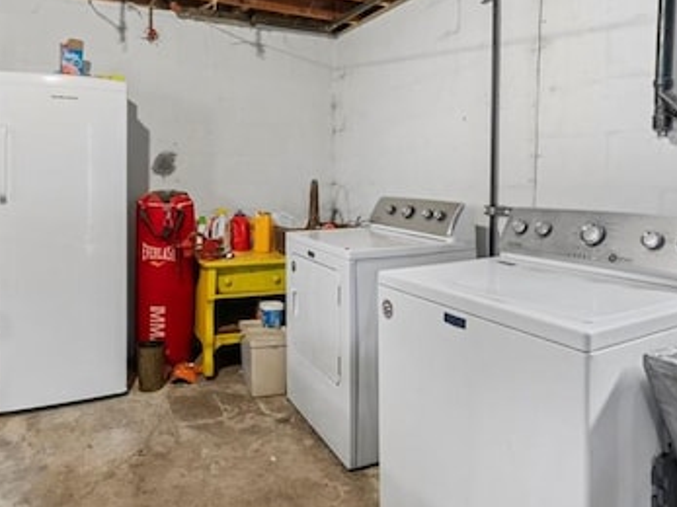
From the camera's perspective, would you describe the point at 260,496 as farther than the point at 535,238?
Yes

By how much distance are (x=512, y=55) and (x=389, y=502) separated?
6.40 feet

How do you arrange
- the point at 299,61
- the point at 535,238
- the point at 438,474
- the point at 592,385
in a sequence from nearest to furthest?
the point at 592,385
the point at 438,474
the point at 535,238
the point at 299,61

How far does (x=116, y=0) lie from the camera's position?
3.04 metres

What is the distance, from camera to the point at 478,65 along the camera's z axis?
245cm

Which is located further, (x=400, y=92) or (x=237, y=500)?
(x=400, y=92)

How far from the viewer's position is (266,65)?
139 inches

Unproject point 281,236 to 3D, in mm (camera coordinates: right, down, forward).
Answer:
(-392, -131, 3271)

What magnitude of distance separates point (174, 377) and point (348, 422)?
135cm

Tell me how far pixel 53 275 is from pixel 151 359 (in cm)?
74

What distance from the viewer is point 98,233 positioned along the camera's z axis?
8.84 feet

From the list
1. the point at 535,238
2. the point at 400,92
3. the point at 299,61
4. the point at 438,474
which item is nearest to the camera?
the point at 438,474

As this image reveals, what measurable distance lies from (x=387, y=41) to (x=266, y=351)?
2.13m

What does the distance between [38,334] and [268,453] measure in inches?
55.5

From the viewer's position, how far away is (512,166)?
2334 millimetres

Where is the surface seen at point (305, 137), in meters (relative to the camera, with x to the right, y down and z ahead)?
(-0.27, -0.93, 3.75)

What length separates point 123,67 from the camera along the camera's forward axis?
313 centimetres

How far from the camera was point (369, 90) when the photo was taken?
10.9 feet

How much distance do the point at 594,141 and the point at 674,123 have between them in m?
0.29

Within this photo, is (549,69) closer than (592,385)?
No

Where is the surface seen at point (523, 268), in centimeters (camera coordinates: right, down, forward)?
(62, 4, 170)

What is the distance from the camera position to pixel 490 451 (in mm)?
1264

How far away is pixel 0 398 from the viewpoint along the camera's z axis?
2.59 m
